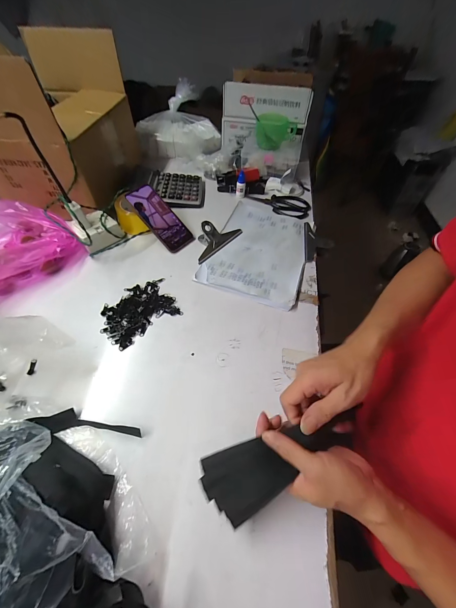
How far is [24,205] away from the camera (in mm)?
548

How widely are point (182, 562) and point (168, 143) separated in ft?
3.232

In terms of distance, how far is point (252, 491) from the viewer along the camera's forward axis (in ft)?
0.882

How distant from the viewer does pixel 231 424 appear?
362 millimetres

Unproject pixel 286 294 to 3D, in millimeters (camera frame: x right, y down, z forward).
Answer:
(117, -20, 497)

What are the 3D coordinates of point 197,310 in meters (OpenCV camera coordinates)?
(-0.058, 0.013, 0.480)

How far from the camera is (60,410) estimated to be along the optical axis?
363mm

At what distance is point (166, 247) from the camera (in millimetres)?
576

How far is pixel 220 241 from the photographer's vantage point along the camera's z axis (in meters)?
0.580

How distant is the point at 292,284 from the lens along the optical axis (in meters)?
0.512

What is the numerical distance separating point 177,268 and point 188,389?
27.2cm

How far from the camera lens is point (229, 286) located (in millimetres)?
509

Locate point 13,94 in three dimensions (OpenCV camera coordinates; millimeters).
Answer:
(-355, -346, 416)

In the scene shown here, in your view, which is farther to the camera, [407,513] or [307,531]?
[307,531]

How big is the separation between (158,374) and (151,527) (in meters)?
0.186

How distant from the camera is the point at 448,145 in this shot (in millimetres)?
1730

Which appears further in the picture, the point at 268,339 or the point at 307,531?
the point at 268,339

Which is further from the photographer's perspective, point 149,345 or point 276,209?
point 276,209

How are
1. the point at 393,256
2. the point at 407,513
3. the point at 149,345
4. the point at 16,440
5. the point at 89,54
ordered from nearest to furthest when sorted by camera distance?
the point at 407,513 < the point at 16,440 < the point at 149,345 < the point at 89,54 < the point at 393,256

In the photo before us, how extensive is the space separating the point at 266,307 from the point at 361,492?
30.1 centimetres

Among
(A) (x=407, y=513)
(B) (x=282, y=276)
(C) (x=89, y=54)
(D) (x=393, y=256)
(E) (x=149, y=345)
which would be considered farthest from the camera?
(D) (x=393, y=256)

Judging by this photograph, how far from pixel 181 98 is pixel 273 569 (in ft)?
3.788
